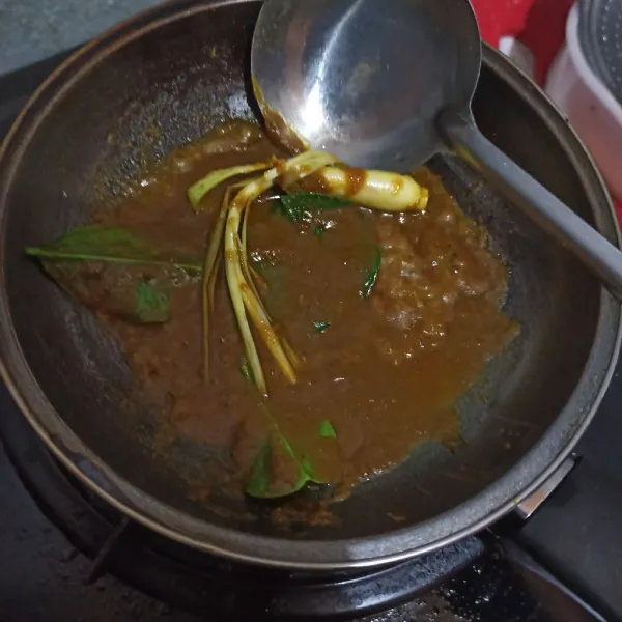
Query: The floating leaf located at <111, 248> is less than 80 cm from camera, true? Yes or no?
Result: yes
Query: Please determine how far apart the floating leaf located at <111, 248> and point <309, 390> are. I need it in centimeters. No need to be exact. Tell me briefly.
Result: Roughly 11 cm.
Query: distance camera point <611, 497>
I need it in centimeters. No need to be exact. Answer in a sentence.
Result: It's roughly 49 cm from the lens.
Query: In this picture, how far from the camera is point <542, 168>? I need it in centimeters. No need to be exact. Tell me briefly.
Result: Approximately 51 cm.
